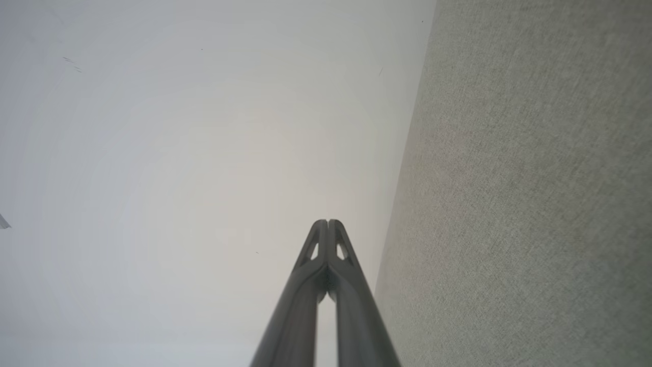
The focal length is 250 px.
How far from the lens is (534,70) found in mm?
144

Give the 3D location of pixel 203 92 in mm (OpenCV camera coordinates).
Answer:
(-244, -184, 497)

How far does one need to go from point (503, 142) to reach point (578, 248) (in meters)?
0.078

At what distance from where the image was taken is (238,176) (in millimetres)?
592

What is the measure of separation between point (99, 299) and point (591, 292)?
1.032 metres

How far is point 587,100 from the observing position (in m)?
0.114

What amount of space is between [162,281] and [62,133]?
18.18 inches

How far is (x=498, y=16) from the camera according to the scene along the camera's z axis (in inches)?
6.85

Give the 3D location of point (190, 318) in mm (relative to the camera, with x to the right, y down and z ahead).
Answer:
(-447, 443, 819)

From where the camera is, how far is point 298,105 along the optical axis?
0.518 metres

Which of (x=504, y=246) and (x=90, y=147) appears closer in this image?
(x=504, y=246)

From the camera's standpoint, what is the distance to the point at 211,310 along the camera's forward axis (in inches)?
32.03

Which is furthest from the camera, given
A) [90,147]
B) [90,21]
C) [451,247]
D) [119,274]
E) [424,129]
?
[119,274]

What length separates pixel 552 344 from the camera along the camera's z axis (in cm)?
13.2

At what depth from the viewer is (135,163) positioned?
1.829ft

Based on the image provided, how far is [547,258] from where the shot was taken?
136 mm

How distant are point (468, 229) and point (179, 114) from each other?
1.807 ft

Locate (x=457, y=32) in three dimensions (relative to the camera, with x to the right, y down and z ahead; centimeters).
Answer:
(12.5, -14.4, 23.5)

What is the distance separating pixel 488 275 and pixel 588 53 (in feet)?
0.486

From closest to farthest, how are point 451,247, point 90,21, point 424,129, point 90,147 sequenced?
point 451,247
point 424,129
point 90,21
point 90,147

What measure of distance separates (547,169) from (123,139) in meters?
0.686

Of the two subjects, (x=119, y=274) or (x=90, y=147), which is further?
(x=119, y=274)

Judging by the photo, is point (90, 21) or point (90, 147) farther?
point (90, 147)
